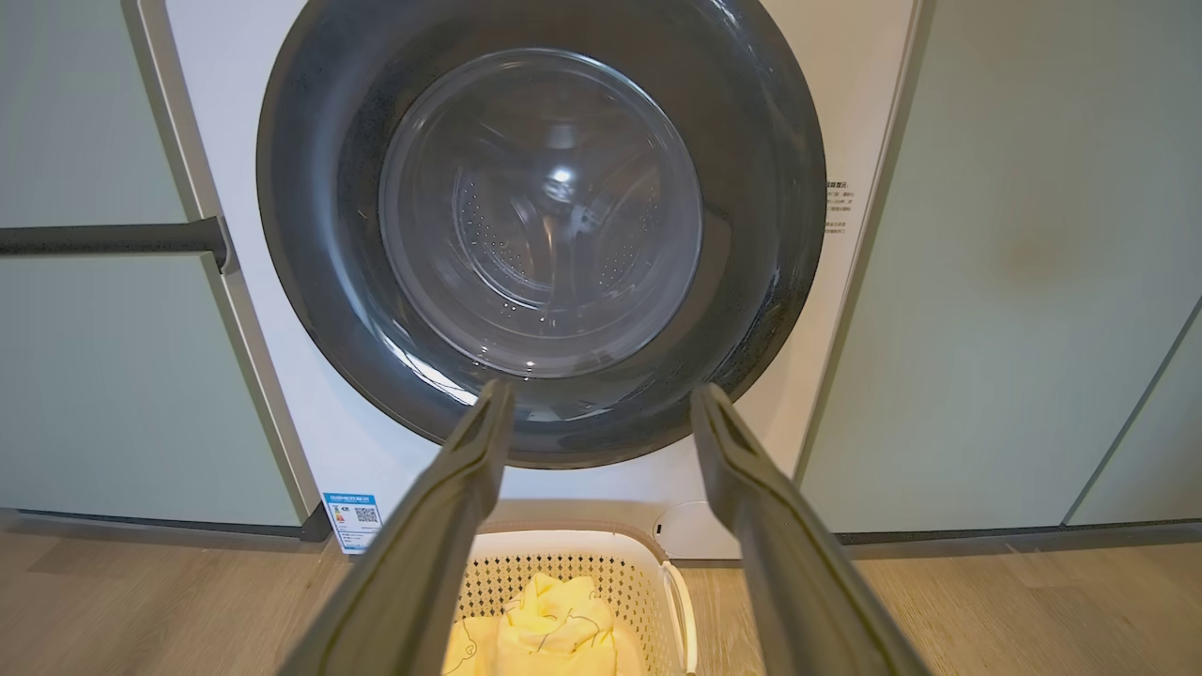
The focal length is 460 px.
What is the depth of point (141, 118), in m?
0.373
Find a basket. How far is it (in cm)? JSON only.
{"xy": [573, 550], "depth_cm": 54.5}
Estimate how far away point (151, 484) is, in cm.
57.1
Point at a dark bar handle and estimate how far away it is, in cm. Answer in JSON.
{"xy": [112, 238], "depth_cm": 42.2}
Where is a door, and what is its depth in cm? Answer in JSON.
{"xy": [540, 225], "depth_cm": 43.7}
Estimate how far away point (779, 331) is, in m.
0.419
